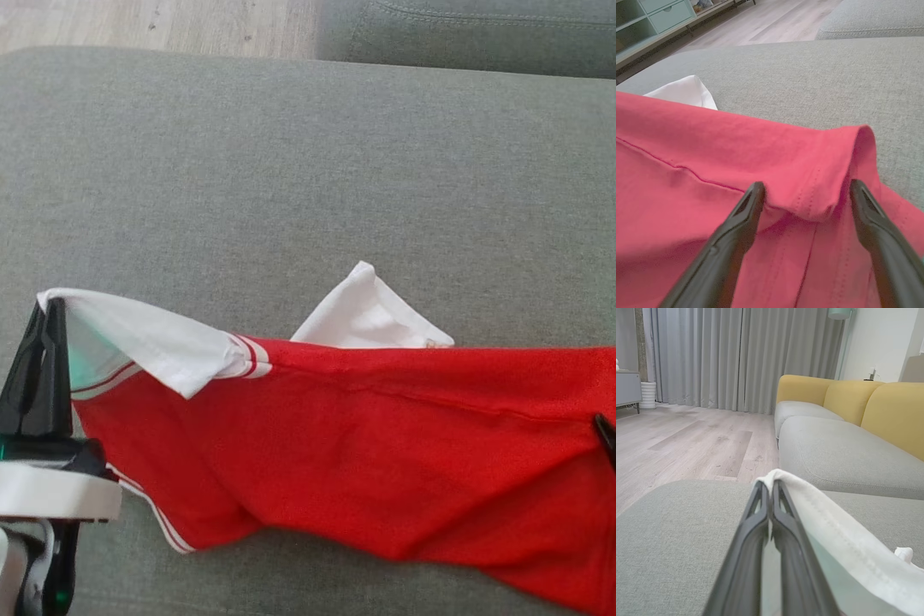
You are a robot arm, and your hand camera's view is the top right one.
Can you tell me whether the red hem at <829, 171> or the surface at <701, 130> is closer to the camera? The red hem at <829, 171>.
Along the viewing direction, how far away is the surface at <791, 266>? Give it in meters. Around 0.102 meters.
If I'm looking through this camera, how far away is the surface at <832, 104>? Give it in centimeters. Around 18.6 centimeters.
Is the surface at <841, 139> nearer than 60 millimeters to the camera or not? No.
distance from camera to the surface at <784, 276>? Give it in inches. Around 4.0 inches.
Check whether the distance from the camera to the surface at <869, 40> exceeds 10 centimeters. Yes.
